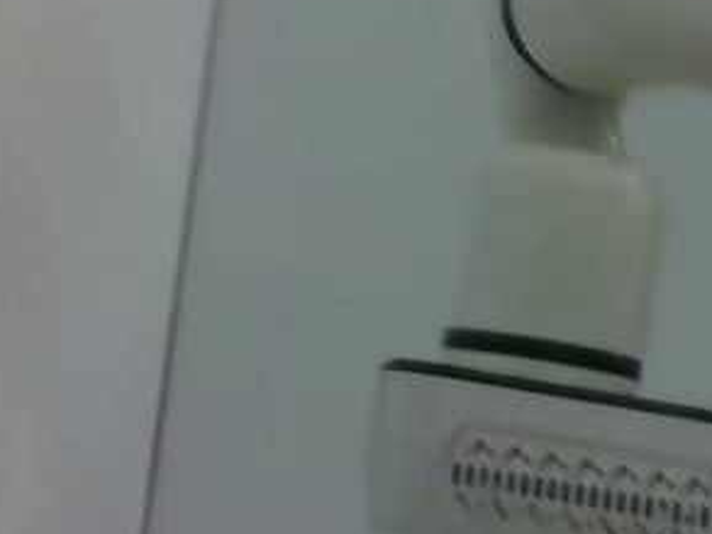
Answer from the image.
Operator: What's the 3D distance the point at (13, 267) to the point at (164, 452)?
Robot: 23.1 centimeters
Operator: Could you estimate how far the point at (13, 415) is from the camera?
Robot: 79.7 centimeters
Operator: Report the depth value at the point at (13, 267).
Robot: 78.0 centimeters
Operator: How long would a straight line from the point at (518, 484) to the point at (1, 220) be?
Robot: 40.7 centimeters
